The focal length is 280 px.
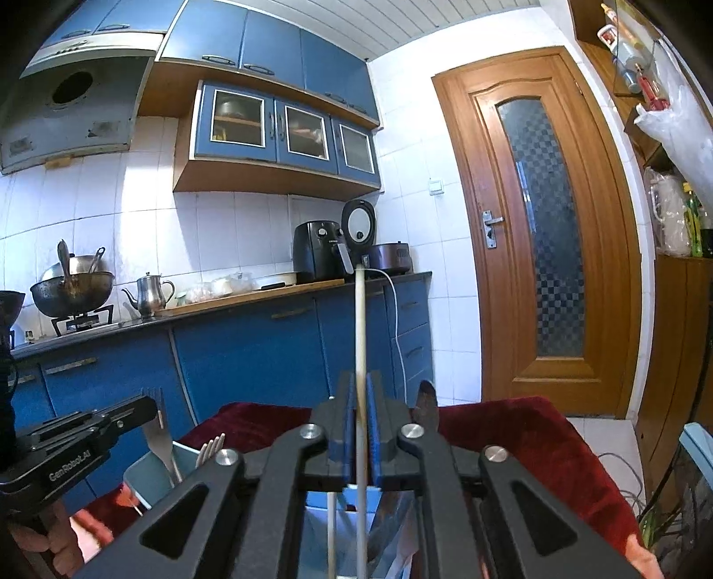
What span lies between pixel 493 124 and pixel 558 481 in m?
1.461

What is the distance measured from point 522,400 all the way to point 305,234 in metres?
1.072

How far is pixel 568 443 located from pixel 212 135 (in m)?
1.255

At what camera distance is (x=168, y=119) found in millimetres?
845

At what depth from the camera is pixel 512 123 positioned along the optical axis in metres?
0.949

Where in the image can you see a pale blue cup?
(147, 481)

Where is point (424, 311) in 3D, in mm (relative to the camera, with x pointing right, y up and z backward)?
(362, -15, -1445)

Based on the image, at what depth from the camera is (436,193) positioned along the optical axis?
1335 mm

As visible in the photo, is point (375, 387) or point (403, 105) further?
point (403, 105)

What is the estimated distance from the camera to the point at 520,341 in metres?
1.158

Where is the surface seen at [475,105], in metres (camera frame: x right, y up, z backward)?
(0.619, 1.067, -1.032)

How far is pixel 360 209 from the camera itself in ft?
4.931

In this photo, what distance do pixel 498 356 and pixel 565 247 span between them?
25.02 inches

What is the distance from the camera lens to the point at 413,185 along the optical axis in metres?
1.417

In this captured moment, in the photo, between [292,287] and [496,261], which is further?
[496,261]

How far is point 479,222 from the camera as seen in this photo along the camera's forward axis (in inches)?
47.09

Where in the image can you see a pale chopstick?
[361,334]

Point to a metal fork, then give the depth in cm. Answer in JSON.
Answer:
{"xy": [158, 428], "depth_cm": 15.6}

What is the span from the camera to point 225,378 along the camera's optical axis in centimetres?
65.0

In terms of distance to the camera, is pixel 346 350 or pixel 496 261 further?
pixel 496 261
